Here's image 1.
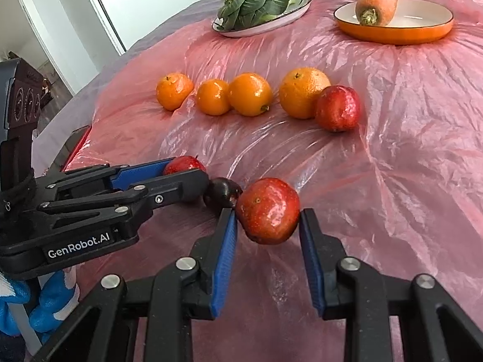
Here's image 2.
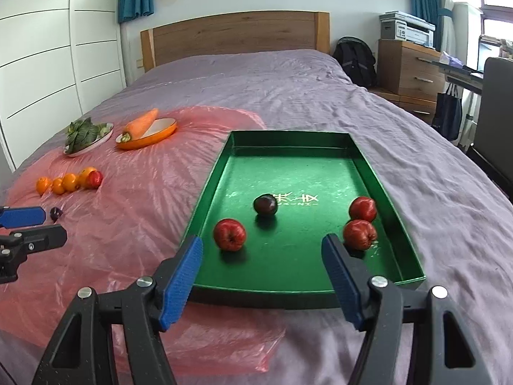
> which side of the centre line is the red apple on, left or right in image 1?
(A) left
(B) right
(B)
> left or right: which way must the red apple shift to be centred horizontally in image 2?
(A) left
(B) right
(A)
